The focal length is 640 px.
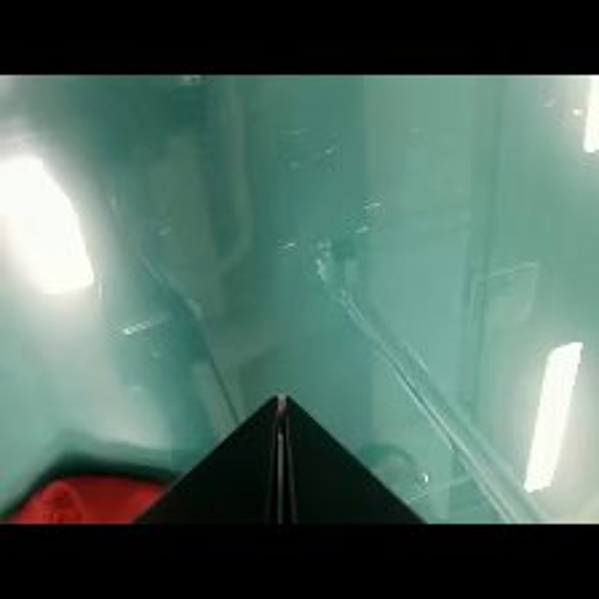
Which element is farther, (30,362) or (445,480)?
(445,480)

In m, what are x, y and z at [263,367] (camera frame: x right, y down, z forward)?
(-0.008, 0.028, 0.312)

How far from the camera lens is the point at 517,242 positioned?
1.041 ft

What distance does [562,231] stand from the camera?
322 millimetres

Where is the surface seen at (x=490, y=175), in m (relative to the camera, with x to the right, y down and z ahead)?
(0.096, -0.061, 0.292)

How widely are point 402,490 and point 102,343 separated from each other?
211 millimetres

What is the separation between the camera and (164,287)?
274 millimetres

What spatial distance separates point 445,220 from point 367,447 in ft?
0.46

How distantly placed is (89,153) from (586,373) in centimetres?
30.8

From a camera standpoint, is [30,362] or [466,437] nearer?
[30,362]

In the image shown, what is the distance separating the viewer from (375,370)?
0.34 meters

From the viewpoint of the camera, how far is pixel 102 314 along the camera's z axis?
273 millimetres

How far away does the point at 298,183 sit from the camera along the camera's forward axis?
0.27 meters

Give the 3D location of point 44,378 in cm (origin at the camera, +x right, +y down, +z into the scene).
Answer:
(-10.3, 3.0, 28.1)

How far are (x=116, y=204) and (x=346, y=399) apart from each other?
160 mm

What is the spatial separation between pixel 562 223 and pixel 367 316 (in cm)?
10.8

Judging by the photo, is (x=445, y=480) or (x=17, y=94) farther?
(x=445, y=480)

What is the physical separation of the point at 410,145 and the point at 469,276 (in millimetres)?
81

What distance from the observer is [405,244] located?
29.9 centimetres

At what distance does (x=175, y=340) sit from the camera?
11.41 inches

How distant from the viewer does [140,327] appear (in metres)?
0.28
